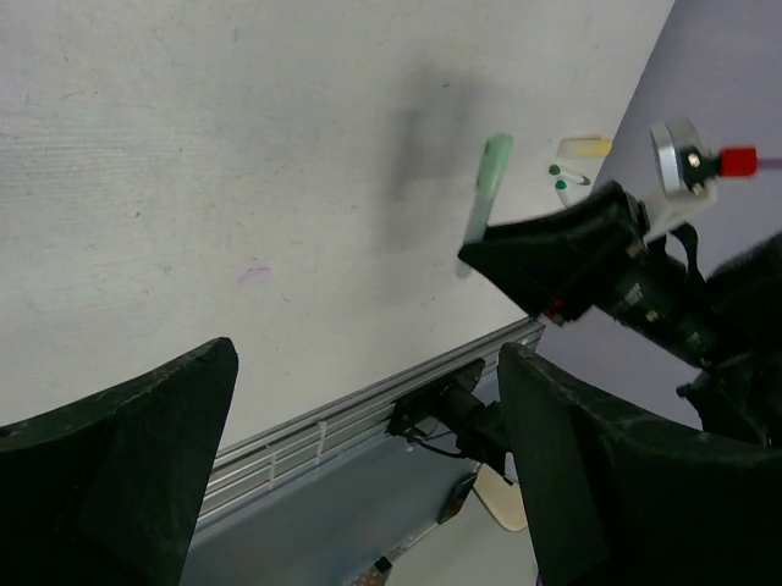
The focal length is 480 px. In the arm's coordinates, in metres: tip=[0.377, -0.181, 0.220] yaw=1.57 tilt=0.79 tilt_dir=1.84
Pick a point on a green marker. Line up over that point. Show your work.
Green marker: pixel (497, 149)
Where the gripper would land: (119, 161)
Error right in the image ~ 0.217 m
Error up in the image ~ -0.028 m, ignoring height (the point only appears above the landing spot because of the viewpoint)
Image right, in the arm's axes = (cos(yaw), sin(yaw)) = (cos(1.57), sin(1.57)) = (0.001, 1.000)
Image up, in the arm's axes = (-sin(yaw), cos(yaw)) = (-1.000, 0.001)
Move = error right * image right + error up * image up = 0.217 * (0.001, 1.000) + (-0.028) * (-1.000, 0.001) = (0.028, 0.217) m
New position = tip + move = (0.377, -0.181) + (0.028, 0.217) = (0.405, 0.036) m
Length of the move = sqrt(0.028**2 + 0.217**2) = 0.219 m
Lined up before moving (within 0.02 m)? 0.219 >= 0.02, so no
